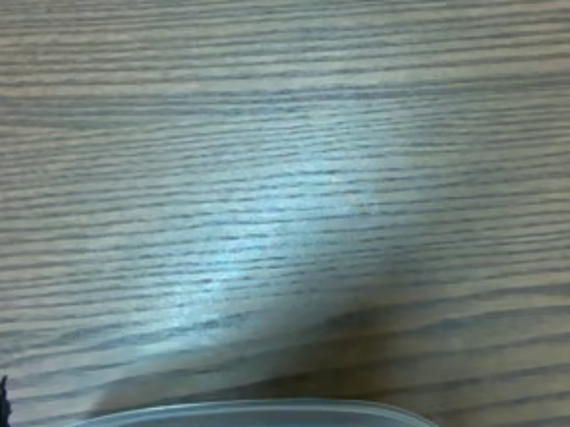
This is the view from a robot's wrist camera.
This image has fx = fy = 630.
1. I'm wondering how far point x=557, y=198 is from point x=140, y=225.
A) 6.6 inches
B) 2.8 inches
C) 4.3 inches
A)
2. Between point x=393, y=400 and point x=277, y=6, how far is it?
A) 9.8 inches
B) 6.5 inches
B)
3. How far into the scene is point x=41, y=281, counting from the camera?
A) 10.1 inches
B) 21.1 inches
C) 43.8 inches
A)
